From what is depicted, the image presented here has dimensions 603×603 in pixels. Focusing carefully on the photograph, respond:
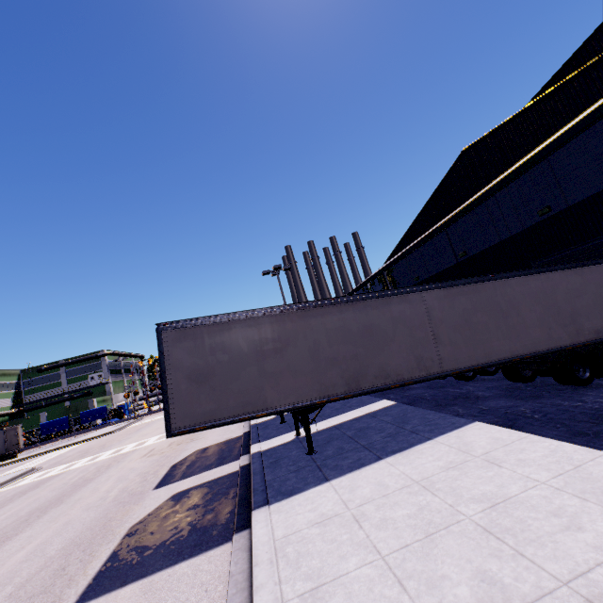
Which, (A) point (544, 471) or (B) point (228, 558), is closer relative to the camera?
(A) point (544, 471)

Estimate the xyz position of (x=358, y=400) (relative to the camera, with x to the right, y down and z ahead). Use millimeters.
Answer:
(2447, 4268, 12945)

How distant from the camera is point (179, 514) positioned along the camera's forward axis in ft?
23.5

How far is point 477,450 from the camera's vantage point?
564 centimetres

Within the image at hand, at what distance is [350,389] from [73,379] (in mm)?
76553

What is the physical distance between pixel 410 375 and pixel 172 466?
973 cm

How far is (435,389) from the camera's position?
1424 centimetres

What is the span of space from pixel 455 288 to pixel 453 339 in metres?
1.63

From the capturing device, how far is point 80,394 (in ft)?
204

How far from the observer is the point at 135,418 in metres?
41.5

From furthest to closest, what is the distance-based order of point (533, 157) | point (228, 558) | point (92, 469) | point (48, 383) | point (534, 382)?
point (48, 383) → point (92, 469) → point (534, 382) → point (533, 157) → point (228, 558)

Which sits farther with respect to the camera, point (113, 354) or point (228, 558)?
point (113, 354)

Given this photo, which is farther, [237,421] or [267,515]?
[237,421]

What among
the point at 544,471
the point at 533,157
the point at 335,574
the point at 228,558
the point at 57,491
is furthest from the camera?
the point at 57,491

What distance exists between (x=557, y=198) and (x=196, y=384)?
15038 millimetres

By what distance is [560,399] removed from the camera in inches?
352

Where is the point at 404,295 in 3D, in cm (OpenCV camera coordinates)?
(315, -19, 922)

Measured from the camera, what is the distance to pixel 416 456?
6105 mm

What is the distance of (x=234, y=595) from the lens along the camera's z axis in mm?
3988

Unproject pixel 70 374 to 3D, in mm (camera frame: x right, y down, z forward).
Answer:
(-49627, 15667, 64688)

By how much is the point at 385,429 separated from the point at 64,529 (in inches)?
365

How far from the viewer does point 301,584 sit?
3.59m

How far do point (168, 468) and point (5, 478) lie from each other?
17.3 metres
